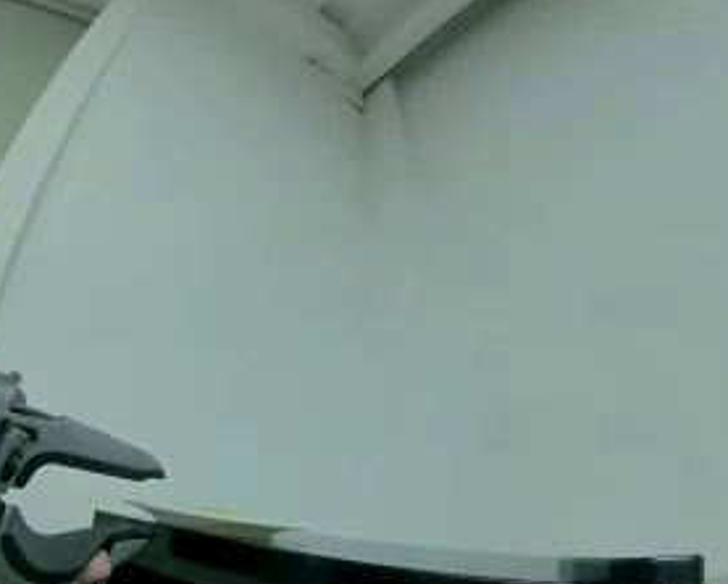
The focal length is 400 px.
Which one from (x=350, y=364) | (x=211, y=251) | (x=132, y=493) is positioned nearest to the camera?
(x=132, y=493)

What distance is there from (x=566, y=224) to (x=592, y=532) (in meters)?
0.668

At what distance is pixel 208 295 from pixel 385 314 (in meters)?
0.534

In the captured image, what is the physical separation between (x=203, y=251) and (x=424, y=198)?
28.18 inches

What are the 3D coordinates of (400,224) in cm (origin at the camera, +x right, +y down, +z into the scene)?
(11.6, -21.0, 131.3)

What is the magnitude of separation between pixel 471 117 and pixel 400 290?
0.619m

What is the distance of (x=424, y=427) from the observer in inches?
38.22

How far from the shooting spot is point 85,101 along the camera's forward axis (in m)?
0.834

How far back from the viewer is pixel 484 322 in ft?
3.295

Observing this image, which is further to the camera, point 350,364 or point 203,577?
point 350,364

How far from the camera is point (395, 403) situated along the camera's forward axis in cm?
104.8

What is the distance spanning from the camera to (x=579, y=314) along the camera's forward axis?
863 millimetres

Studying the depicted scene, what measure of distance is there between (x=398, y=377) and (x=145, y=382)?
25.90 inches

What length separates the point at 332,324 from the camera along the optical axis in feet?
3.562

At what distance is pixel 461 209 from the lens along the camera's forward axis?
1.198 m

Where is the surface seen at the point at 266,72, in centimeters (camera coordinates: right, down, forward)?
(-30.6, -79.6, 138.8)

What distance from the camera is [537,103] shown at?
45.74 inches

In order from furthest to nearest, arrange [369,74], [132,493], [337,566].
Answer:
[369,74] → [132,493] → [337,566]

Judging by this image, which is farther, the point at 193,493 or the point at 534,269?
the point at 534,269

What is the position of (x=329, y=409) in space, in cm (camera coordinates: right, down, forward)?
(-7.9, 28.8, 96.4)

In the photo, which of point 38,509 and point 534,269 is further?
point 534,269

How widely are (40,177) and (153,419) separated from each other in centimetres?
57.4

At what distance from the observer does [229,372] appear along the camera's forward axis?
810 mm
